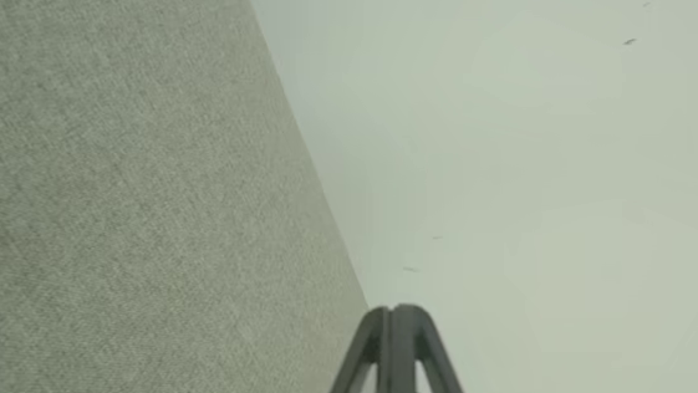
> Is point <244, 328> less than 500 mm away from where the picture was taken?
yes
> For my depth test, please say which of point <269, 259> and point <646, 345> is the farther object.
Point <646, 345>, by depth.
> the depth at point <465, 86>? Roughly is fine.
Maybe 545 mm.
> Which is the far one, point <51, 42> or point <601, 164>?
Point <601, 164> is the farther one.
